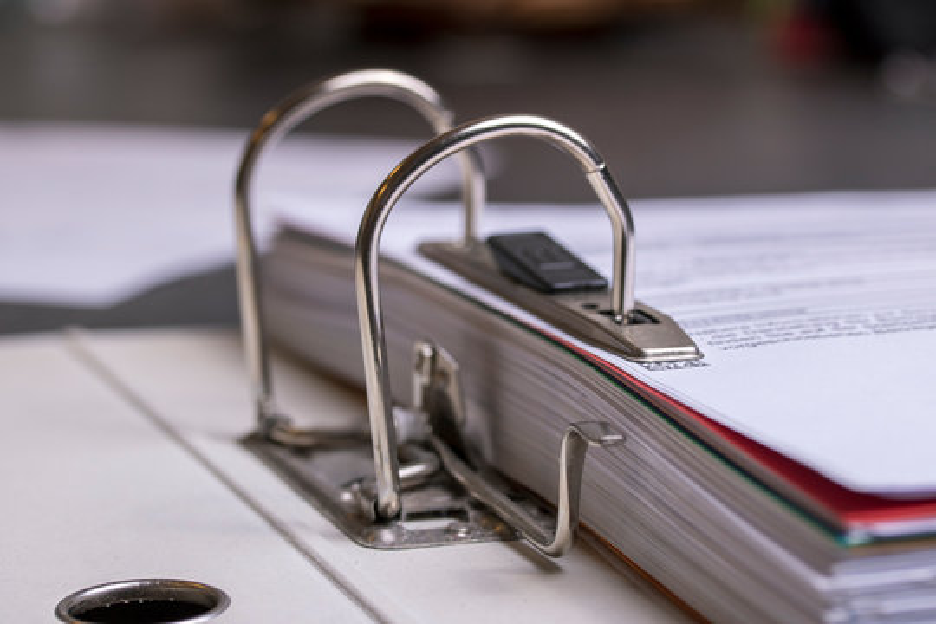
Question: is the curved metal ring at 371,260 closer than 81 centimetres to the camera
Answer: Yes

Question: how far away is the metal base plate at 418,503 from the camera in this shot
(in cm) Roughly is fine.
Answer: Approximately 46 centimetres

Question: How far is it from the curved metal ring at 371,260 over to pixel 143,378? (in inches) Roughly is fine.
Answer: Approximately 6 inches

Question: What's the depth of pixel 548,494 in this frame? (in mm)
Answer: Approximately 451 millimetres

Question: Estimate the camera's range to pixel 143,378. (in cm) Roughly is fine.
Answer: Approximately 57 centimetres

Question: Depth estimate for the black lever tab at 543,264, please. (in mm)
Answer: Approximately 479 millimetres

